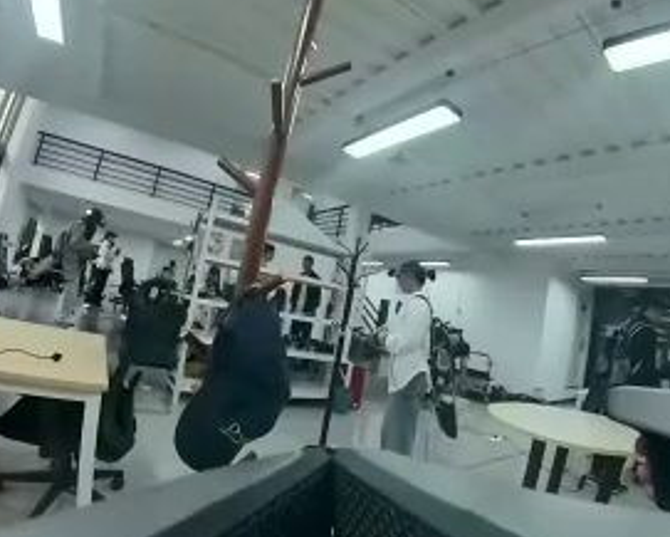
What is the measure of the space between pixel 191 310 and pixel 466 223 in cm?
410.6

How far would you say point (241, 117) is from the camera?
11.423ft

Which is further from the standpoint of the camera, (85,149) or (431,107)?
(85,149)

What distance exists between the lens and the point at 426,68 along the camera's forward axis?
211.5cm

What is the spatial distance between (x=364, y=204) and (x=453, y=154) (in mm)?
1581

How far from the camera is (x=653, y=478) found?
0.21 meters

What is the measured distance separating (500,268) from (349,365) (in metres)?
2.89

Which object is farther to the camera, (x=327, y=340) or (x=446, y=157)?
(x=327, y=340)

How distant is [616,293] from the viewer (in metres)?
5.39

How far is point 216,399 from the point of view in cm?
48.2

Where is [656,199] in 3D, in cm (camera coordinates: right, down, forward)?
(348.9, -76.7, 330.1)

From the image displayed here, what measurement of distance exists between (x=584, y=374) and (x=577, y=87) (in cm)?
514.4

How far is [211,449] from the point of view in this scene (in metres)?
0.48

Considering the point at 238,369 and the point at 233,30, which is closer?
the point at 238,369

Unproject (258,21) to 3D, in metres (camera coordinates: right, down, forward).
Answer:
(-0.488, -1.591, 2.123)

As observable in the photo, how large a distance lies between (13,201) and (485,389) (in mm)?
8488

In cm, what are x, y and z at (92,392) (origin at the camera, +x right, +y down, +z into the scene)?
(-78.7, 40.0, 105.3)

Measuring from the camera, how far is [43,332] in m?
1.44

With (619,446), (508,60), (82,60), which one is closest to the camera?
(619,446)

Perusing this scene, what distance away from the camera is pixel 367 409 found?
13.712ft

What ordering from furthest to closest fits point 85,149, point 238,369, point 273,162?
point 85,149, point 273,162, point 238,369

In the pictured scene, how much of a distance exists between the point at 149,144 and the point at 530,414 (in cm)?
633.9

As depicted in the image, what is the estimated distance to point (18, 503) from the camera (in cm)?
117.5
